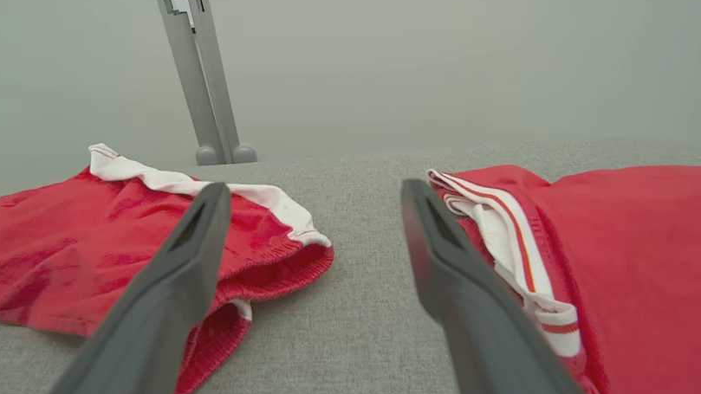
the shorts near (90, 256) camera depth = 8.3 inches
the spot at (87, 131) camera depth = 27.7 inches
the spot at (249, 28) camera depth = 24.0 inches
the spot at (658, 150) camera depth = 15.8 inches
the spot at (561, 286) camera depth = 8.2 inches
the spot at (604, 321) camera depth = 7.7 inches
